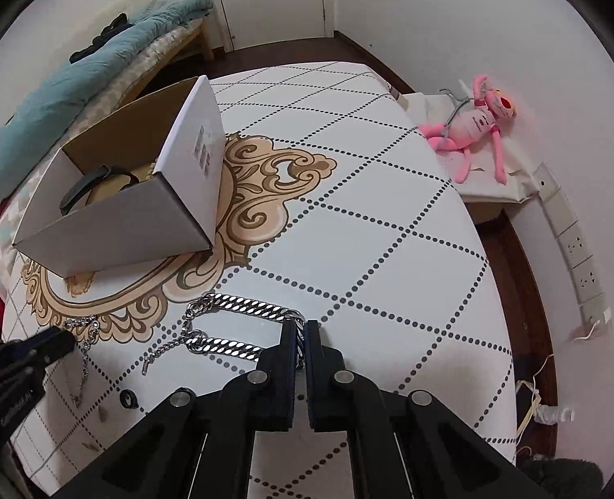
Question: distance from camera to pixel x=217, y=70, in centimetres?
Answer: Approximately 134.1 cm.

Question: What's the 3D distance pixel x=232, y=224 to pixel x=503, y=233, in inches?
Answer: Estimated: 30.7 in.

